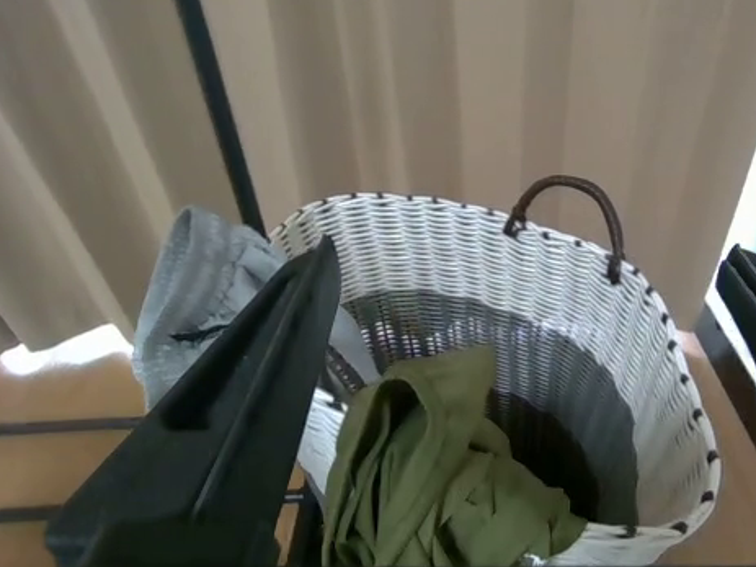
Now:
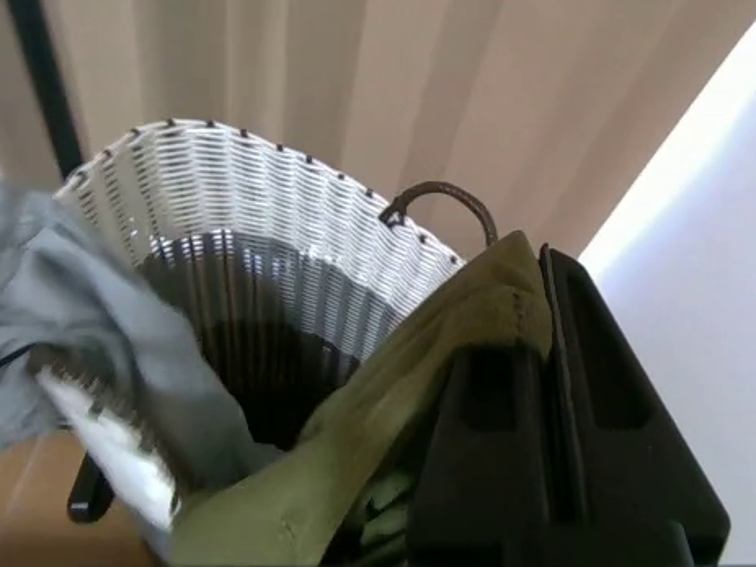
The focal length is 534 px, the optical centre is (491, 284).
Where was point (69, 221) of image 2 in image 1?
[264, 242]
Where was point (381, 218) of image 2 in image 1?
[505, 231]
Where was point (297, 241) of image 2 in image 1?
[438, 284]
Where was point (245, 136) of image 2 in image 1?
[381, 197]
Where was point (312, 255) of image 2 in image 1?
[453, 295]
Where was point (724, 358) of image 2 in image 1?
out of view
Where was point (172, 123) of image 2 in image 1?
[325, 201]
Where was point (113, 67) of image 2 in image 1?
[278, 200]
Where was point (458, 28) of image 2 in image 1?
[536, 82]
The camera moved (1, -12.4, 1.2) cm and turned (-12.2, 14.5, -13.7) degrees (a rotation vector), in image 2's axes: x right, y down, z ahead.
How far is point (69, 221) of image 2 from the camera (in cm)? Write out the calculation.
Match in image 1: (264, 242)
Lens distortion: small
Corrected for the turn = (264, 242) rotated by (12.2, -14.5, 13.7) degrees = (99, 23)
Disparity in y = 23 - 221 = -198 px
Pixels from centre = 23 - 284 = -261 px
Depth = (focal length · move down - pixels from centre · move ahead) / disparity = (534 · (-12.4) - (-261) · 1.2) / (-198) = (-6621.6 - (-313.2)) / (-198) = -6308.4 / (-198) = 31.9 cm
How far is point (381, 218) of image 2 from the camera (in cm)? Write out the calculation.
Match in image 1: (505, 231)
Lens distortion: small
Corrected for the turn = (505, 231) rotated by (12.2, -14.5, 13.7) degrees = (394, 98)
Disparity in y = 98 - 218 = -120 px
Pixels from centre = 98 - 284 = -186 px
Depth = (focal length · move down - pixels from centre · move ahead) / disparity = (534 · (-12.4) - (-186) · 1.2) / (-120) = (-6621.6 - (-223.2)) / (-120) = -6398.4 / (-120) = 53.3 cm
